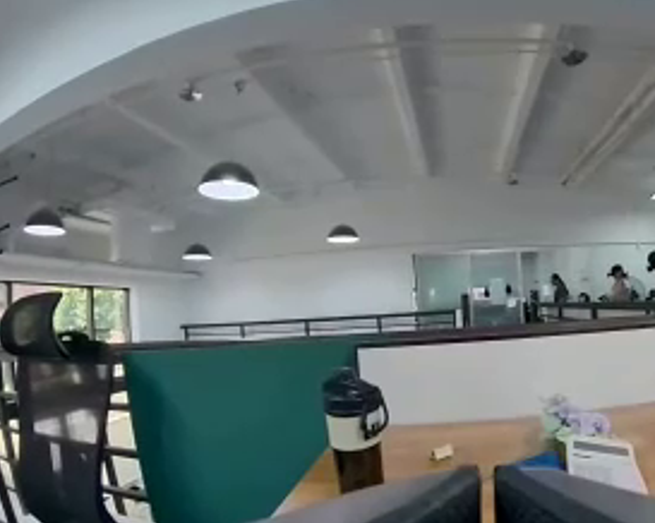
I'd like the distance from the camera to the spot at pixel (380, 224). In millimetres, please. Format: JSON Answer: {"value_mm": 5233}
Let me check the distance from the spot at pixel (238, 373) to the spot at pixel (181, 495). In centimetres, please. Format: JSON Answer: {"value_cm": 41.6}
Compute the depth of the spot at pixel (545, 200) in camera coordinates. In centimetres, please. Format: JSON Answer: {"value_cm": 437.3}
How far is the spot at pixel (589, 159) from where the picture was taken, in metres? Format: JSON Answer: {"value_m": 3.685}
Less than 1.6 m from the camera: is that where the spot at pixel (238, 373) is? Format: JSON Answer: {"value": true}
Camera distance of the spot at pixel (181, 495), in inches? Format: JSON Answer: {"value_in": 38.1}
